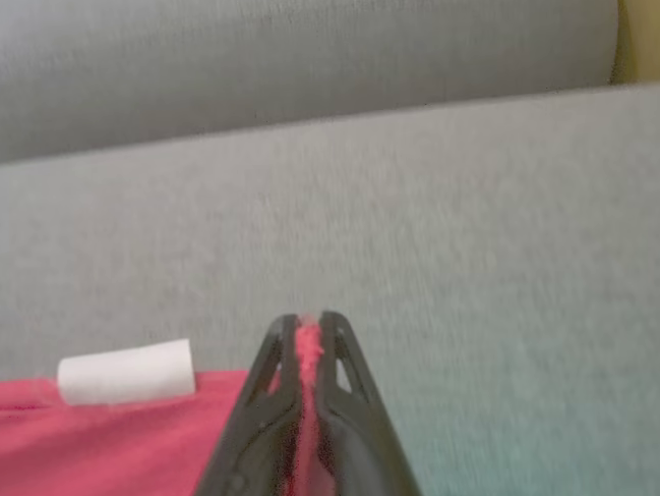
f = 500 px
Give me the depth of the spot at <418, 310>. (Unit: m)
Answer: approx. 0.163 meters
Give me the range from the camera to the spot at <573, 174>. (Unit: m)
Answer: approx. 0.201 meters
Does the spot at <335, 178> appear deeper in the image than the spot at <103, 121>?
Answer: no
